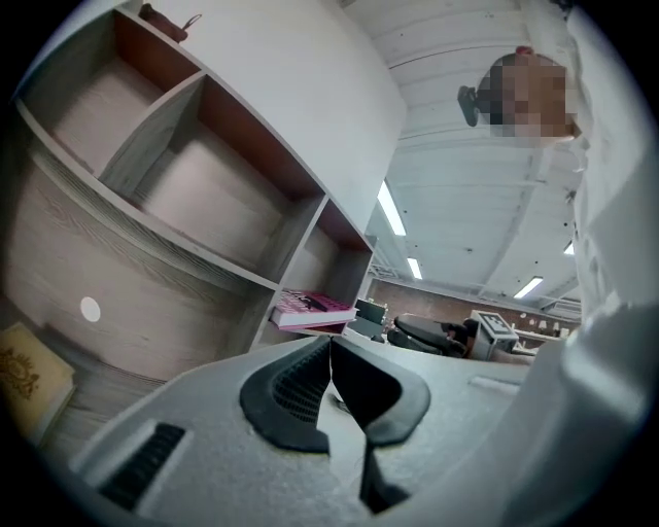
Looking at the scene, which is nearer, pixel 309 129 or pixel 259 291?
pixel 259 291

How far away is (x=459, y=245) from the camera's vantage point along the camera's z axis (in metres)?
2.471

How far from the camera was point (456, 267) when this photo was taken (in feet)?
10.174

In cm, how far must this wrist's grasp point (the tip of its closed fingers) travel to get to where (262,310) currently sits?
19.8

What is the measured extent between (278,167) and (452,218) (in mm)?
2744

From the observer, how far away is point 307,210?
1.034 ft

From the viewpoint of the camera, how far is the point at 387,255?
13.925 ft

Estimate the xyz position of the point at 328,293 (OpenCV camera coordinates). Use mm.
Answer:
(-2, 113, 511)

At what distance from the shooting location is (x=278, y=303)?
0.927 feet

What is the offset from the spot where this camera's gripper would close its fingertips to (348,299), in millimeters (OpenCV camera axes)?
(49, 64, 347)

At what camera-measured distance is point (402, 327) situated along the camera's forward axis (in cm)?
20.0

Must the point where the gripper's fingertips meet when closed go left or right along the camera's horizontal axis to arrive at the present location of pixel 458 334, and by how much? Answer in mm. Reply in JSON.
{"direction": "right", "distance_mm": 167}

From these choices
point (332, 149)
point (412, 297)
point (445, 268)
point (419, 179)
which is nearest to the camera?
point (332, 149)

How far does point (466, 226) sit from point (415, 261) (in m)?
1.353

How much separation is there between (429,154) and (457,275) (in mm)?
3376

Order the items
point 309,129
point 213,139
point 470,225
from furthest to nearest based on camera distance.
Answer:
1. point 470,225
2. point 309,129
3. point 213,139

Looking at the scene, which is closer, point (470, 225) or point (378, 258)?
point (470, 225)

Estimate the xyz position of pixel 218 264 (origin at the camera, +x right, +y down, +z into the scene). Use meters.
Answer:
(-0.152, 0.005, 0.187)

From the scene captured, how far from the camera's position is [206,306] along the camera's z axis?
27.2 cm

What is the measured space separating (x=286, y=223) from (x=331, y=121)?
0.423m

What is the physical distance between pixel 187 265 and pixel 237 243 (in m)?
0.112

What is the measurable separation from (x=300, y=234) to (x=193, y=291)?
0.821ft

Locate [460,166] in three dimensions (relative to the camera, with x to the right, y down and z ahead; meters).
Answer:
(1.487, -1.070, 1.289)

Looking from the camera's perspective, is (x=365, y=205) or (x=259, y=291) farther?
(x=365, y=205)

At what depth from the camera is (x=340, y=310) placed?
0.363 meters

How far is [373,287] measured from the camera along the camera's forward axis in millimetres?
5333

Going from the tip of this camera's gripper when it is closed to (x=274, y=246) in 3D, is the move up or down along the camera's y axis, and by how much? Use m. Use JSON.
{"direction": "up", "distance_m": 0.084}
